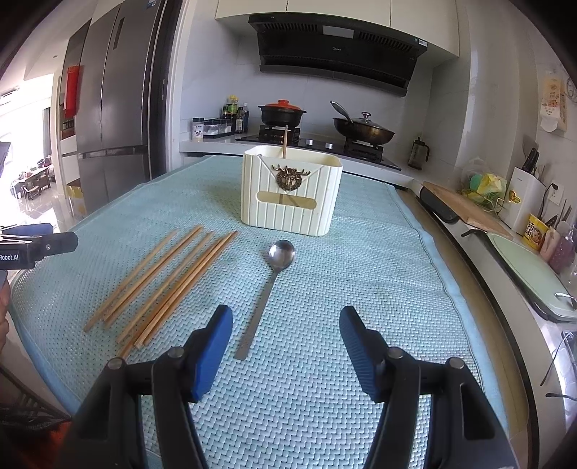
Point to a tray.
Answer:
(530, 274)

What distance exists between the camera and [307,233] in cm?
37.9

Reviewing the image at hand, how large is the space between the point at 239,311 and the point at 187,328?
0.198 ft

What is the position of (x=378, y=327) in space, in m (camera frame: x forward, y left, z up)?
(0.230, -0.108, -0.090)

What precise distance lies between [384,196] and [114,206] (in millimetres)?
776

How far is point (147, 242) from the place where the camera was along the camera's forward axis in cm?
31.1

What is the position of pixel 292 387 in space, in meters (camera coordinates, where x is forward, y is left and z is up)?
(0.165, -0.006, -0.119)

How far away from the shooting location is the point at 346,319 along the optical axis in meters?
0.106

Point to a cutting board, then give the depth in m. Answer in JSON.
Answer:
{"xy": [465, 207], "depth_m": 0.457}

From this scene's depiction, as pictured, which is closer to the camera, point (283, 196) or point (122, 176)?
point (283, 196)

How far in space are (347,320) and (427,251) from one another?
38.6cm

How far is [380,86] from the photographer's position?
0.932 meters

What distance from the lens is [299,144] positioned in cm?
94.7

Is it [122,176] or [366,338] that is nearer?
[366,338]

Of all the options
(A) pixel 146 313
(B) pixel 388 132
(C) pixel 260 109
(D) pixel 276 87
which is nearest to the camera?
(A) pixel 146 313

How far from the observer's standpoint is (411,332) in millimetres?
223

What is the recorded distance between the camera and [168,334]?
0.611 feet

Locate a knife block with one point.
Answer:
(525, 202)

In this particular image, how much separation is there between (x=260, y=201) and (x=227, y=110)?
110.3 cm

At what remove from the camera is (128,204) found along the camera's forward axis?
41.8cm
